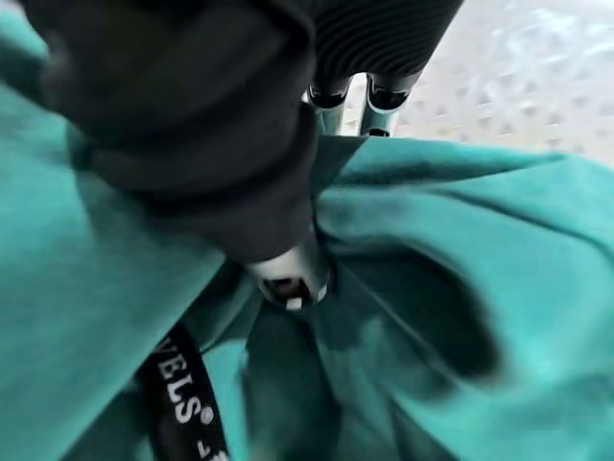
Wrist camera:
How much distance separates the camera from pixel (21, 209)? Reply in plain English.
From the viewpoint of this photo, pixel (21, 209) is 84 mm away.
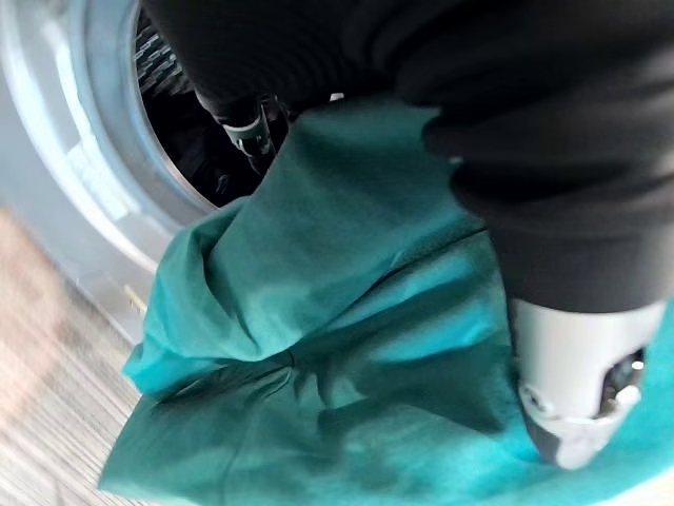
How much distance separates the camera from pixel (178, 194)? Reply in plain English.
From the viewpoint of this photo, pixel (178, 194) is 422 mm away.
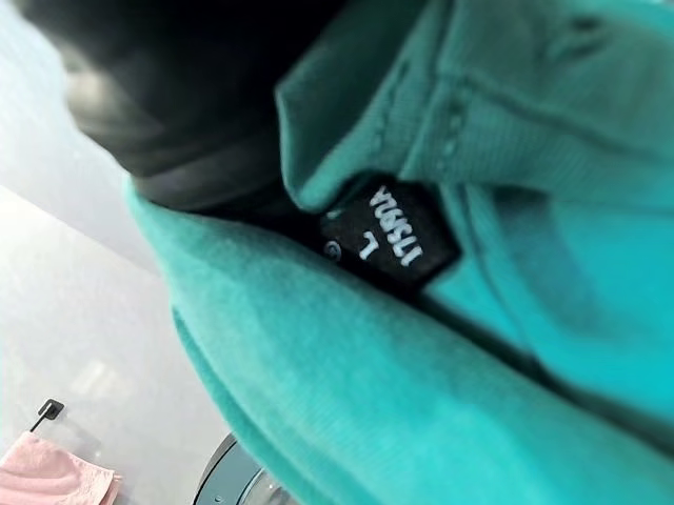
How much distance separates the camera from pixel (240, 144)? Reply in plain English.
From the viewpoint of this photo, pixel (240, 144) is 77 mm away.
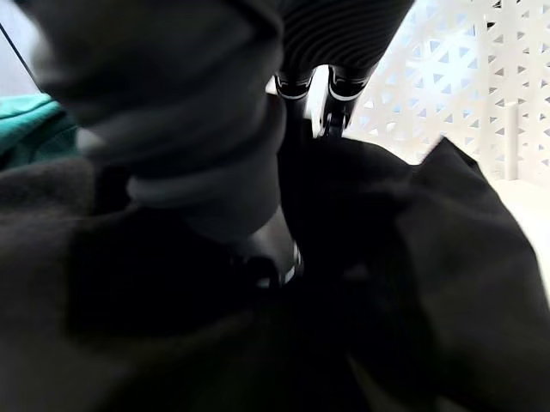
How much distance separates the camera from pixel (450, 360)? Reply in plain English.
From the viewpoint of this photo, pixel (450, 360) is 68 mm away.
